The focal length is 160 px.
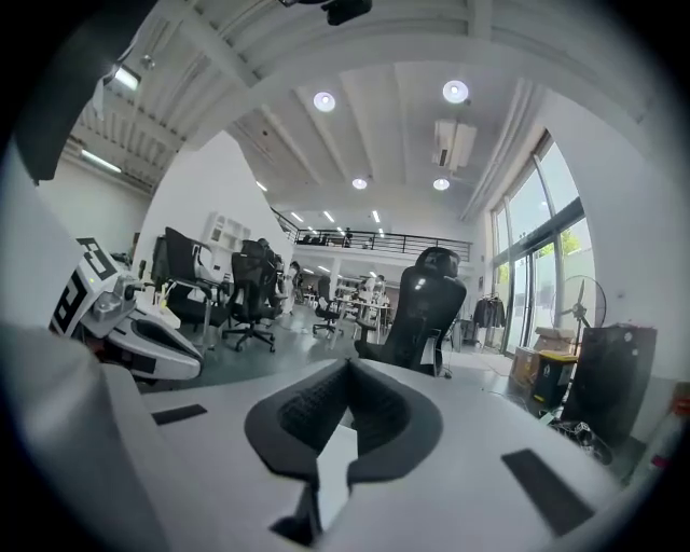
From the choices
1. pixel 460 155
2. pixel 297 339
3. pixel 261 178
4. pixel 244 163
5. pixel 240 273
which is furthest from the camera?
pixel 261 178

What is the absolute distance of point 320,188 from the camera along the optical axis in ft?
24.280

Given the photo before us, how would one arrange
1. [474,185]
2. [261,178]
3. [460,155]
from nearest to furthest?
[460,155] < [474,185] < [261,178]

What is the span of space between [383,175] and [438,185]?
237.3cm

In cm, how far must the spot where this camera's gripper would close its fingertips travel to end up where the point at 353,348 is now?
266.4

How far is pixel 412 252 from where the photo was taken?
253.92 inches

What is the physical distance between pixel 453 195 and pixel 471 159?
6.629ft

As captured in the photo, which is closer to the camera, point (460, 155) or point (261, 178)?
point (460, 155)

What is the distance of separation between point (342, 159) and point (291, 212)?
379.5 centimetres

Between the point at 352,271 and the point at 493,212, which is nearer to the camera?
the point at 493,212

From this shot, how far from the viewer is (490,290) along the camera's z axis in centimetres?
432.8

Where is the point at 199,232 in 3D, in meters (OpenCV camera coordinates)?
(-3.011, -0.953, 2.530)

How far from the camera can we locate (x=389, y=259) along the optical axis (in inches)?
255.85

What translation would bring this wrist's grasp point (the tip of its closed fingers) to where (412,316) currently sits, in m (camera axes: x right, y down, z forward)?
(0.352, 0.151, 0.758)

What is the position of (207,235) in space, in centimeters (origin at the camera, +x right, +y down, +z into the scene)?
(-295.4, -91.7, 269.5)

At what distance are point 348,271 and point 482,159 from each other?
6699 millimetres

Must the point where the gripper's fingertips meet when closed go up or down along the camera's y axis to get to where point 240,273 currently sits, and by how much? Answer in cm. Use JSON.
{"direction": "up", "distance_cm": 12.4}

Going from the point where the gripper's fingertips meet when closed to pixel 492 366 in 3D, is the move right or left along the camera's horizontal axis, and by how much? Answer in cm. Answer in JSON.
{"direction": "right", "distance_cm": 263.4}

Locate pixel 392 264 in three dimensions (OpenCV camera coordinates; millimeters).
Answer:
(1756, -619, 6562)

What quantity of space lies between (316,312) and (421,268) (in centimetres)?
260.4

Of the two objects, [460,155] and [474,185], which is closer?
[460,155]

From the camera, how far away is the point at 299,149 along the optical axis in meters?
5.240

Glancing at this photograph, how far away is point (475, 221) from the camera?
212.44 inches

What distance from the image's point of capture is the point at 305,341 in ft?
8.031

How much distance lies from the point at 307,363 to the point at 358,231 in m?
6.406

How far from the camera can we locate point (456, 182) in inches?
195.91

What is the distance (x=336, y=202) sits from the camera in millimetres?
7278
